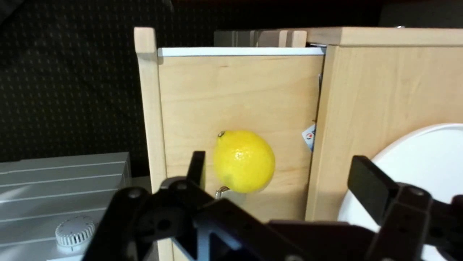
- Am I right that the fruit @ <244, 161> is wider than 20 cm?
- no
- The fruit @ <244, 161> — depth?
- approx. 29.1 cm
